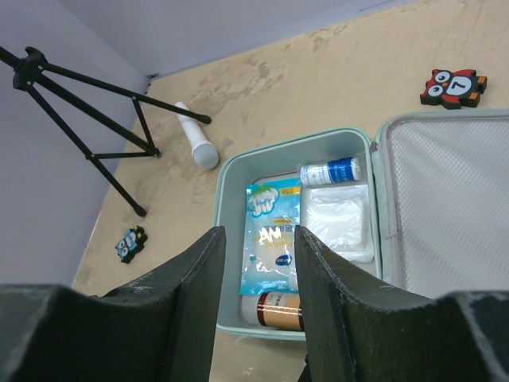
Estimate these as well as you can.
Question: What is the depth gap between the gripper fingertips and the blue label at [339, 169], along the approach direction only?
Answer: Around 21.8 cm to go.

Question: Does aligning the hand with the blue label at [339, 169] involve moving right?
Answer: Yes.

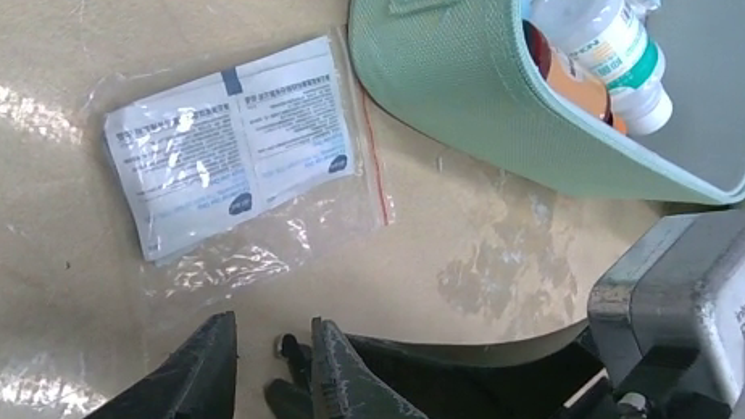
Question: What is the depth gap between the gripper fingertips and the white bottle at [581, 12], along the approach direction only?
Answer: Around 19.0 cm to go.

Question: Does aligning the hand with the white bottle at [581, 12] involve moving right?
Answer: Yes.

